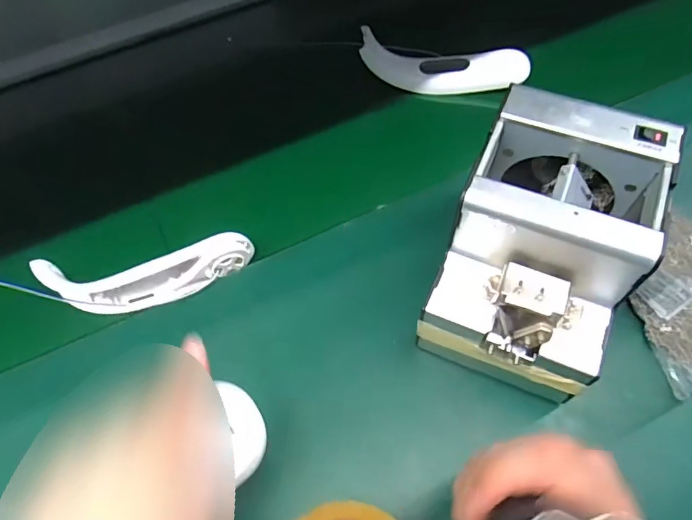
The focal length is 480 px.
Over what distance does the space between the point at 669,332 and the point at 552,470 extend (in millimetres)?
281

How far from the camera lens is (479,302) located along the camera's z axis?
0.36 meters

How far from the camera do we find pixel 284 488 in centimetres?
42.5

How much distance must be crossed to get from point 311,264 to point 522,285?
20.5cm

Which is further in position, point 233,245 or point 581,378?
point 233,245

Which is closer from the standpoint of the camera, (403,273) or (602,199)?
(602,199)

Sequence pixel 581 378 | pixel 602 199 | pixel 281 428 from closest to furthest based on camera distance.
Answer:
pixel 581 378, pixel 602 199, pixel 281 428

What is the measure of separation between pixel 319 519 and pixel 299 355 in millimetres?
162

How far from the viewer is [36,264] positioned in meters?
0.44

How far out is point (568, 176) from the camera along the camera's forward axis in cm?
34.5

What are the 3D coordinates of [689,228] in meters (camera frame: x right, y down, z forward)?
(0.294, -0.027, 0.413)

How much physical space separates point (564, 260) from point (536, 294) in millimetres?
35

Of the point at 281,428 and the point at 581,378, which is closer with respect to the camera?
the point at 581,378

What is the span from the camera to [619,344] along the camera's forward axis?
0.42 m

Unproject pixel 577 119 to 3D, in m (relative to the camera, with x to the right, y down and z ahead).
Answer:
(0.168, -0.102, 0.351)

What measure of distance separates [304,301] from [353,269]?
0.06m

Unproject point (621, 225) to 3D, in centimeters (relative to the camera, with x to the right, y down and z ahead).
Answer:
(17.5, -2.2, 30.8)

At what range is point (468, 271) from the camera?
369mm

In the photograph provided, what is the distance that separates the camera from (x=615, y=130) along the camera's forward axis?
34.3 cm

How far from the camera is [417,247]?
0.46 meters

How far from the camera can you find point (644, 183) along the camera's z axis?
354mm

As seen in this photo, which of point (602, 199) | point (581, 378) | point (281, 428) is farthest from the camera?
point (281, 428)

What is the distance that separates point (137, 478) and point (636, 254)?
1.006ft
